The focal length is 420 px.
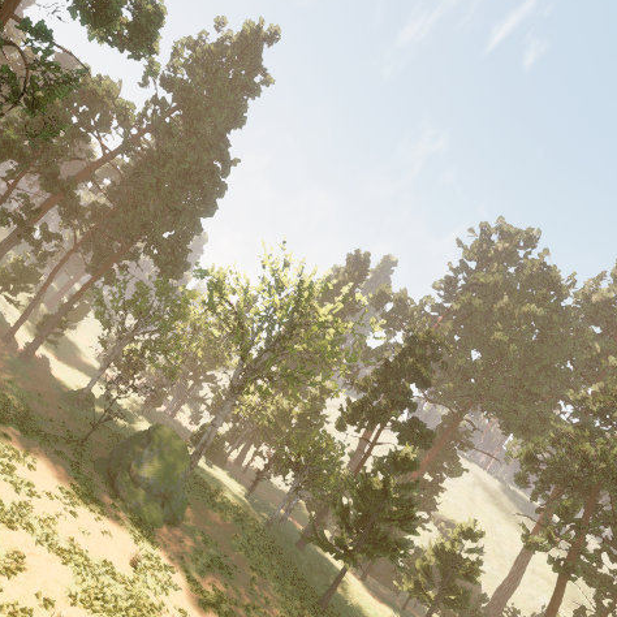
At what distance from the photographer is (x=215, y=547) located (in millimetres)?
28487

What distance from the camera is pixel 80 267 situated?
72574 millimetres

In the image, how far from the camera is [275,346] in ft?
124

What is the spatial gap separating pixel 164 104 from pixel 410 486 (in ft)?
132

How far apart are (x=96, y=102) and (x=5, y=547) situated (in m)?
38.8

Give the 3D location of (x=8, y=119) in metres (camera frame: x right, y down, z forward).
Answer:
(-26.84, -16.81, 35.63)

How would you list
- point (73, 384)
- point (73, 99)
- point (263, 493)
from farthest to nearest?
point (263, 493)
point (73, 384)
point (73, 99)

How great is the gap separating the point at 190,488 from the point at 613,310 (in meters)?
59.9

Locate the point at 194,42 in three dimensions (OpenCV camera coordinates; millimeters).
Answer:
(-11992, -27224, 43765)

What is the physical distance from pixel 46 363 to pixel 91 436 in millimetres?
14258

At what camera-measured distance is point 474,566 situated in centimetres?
3516

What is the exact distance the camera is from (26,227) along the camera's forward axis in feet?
118

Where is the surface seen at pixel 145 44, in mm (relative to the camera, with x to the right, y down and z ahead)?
(-9345, -14787, 23678)

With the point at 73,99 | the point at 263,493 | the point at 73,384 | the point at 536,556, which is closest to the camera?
the point at 73,99

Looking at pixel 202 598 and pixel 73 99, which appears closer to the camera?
pixel 202 598

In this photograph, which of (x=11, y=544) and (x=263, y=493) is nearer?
(x=11, y=544)

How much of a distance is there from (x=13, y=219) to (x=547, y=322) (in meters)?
61.8

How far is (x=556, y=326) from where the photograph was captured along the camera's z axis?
2161 inches

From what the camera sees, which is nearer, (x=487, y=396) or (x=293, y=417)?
(x=293, y=417)

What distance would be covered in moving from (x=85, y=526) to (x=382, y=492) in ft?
72.0

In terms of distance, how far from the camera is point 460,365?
5343 centimetres

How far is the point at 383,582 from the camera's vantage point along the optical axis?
5054cm

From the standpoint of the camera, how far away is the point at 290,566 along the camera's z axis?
32.9 metres
